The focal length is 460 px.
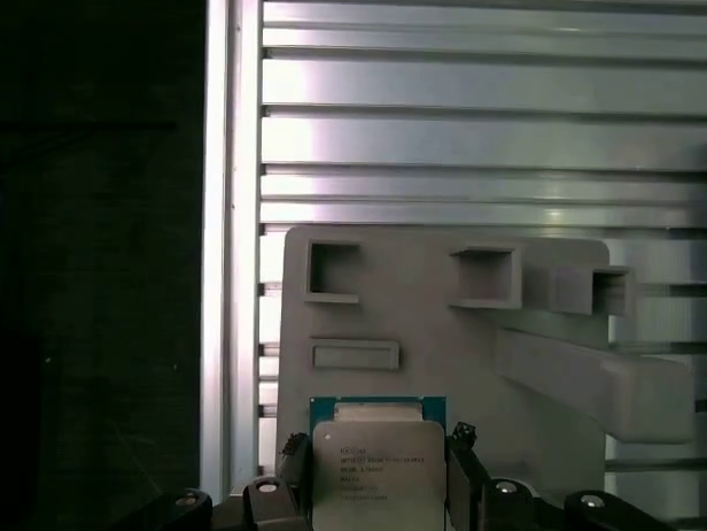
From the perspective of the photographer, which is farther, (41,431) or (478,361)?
(41,431)

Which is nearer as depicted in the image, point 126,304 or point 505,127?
point 505,127

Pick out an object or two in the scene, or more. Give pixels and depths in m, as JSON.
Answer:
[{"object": "grey fixture tray", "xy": [442, 335], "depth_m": 0.298}, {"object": "slatted counter", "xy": [465, 105], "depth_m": 0.312}, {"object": "cpu", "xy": [379, 484], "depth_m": 0.144}]

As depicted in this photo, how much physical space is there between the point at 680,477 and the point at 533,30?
0.32m

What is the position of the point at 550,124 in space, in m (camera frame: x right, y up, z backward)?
(0.136, 0.097, -0.314)

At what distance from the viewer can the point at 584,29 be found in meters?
0.32

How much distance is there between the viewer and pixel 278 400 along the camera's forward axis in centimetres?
29.1

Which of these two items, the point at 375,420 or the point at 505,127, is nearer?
the point at 375,420

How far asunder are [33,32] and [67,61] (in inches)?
4.37

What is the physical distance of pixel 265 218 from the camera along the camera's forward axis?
0.30 metres

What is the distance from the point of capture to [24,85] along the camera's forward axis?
1112 millimetres

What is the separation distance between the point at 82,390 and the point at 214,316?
100.5 cm

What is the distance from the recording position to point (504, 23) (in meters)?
0.32

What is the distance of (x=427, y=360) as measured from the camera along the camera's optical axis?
0.30 meters

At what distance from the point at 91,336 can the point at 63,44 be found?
0.73 meters

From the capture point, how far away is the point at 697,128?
1.046 feet

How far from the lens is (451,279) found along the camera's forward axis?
300 millimetres

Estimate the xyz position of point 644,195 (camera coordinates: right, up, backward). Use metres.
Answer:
(0.202, 0.048, -0.316)
